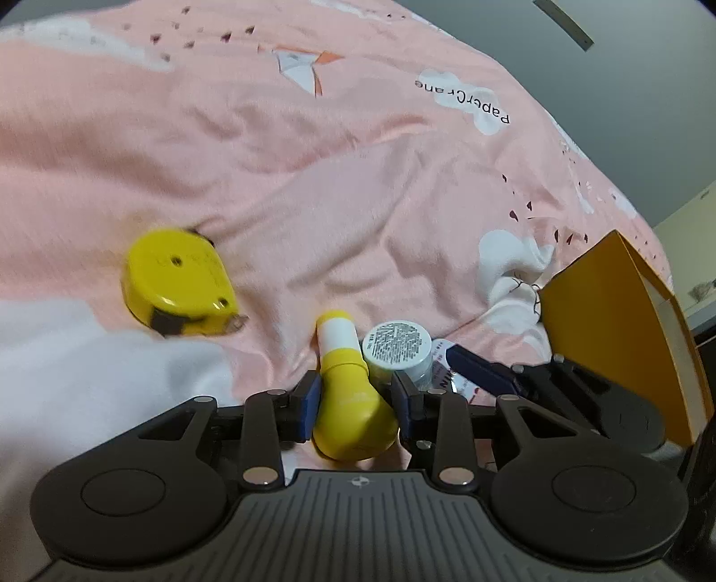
Which has the larger depth value, point x=419, y=349 or point x=134, y=323?
Point x=419, y=349 is farther.
Which has the larger depth value, point x=592, y=131 or point x=113, y=150?
Point x=592, y=131 is farther.
Which has the larger depth value, point x=114, y=237 or point x=571, y=131?
Point x=571, y=131 is farther.
For this image, determine the depth of point x=127, y=303. Measure in centimeters.
It's about 12.3 cm away.
If you measured straight from point x=419, y=349 to point x=114, y=237 with a ruler, what would you get? Measure in centimeters.
approx 16.3 cm
Please estimate how far point x=127, y=303 lies from point x=571, y=131. Measure in centimeters.
The distance is about 231.3 cm.
How distant is point x=592, y=131 from point x=113, y=150? Measure in centimeters.
That's roughly 235.9 cm.
